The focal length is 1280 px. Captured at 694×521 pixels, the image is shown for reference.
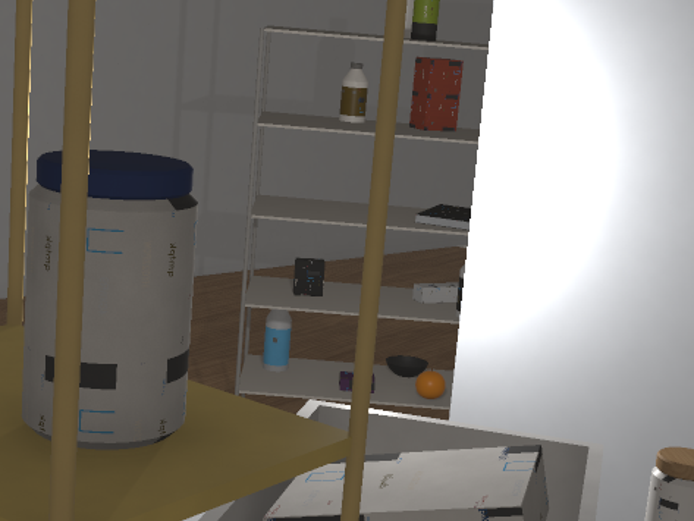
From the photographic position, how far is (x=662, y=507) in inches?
47.84

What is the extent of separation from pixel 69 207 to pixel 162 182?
135 millimetres

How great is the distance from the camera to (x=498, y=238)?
170.1 centimetres

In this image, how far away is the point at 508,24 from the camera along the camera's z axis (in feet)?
5.438

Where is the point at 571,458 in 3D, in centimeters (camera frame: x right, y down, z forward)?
(22.0, 19.4, 125.2)

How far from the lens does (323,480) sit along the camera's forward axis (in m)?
1.148

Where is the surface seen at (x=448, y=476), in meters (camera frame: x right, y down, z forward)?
(0.088, 0.188, 1.111)

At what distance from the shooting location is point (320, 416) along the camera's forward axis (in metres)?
1.304

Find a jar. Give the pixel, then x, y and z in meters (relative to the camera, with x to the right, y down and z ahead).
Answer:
[118,298], at (-0.116, 0.019, 0.648)

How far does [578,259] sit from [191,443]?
1026 mm

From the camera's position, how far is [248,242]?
2.940 meters

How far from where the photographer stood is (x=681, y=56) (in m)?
1.532

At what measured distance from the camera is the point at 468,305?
1738 millimetres

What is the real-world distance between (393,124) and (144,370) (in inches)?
7.35

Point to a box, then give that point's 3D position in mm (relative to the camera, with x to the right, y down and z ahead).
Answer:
[421,515], at (61, 208, 1040)
